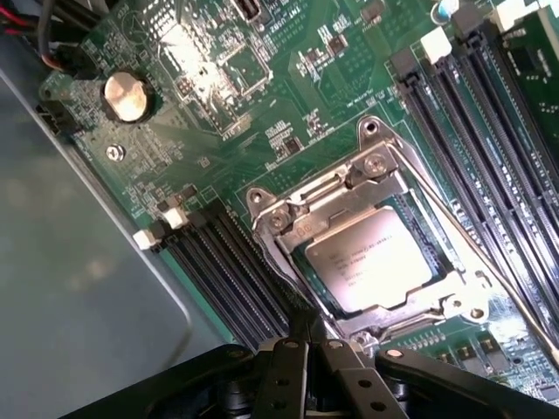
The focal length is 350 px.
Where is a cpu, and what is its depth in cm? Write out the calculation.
Pixel: (376, 258)
Opposite edges: (328, 289), (414, 241)
Size in the image = √((414 − 328)² + (289 − 241)²) = 98 px
Physical size ≈ 4.2 cm
Depth = focal length × physical size ÷ size in the image = 350 × 4.2 ÷ 98 = 15.0 cm
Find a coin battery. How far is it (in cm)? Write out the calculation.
Pixel: (126, 94)
Opposite edges: (112, 74), (143, 117)
Size in the image = √((143 − 112)² + (117 − 74)²) = 53 px
Physical size ≈ 2.1 cm
Depth = focal length × physical size ÷ size in the image = 350 × 2.1 ÷ 53 = 13.9 cm
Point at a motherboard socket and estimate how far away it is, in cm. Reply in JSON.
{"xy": [349, 196], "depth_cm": 13.7}
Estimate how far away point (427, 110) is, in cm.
12.4
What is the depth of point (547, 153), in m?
0.120
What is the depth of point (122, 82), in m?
0.143
